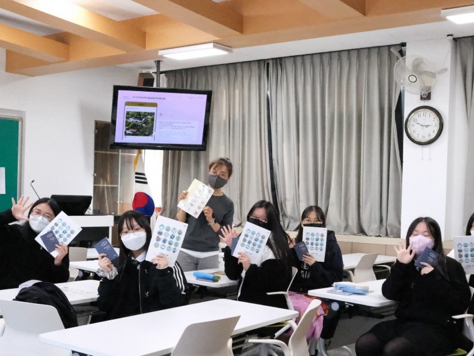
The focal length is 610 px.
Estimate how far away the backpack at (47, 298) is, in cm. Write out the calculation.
Edges: (18, 291), (78, 325)
Real size ~ 34.1 cm
Size in pixels = sqrt((78 - 18)**2 + (325 - 291)**2) = 69 px
Distance from the camera = focal length * real size / size in pixels = 610 * 34.1 / 69 = 301.5 cm
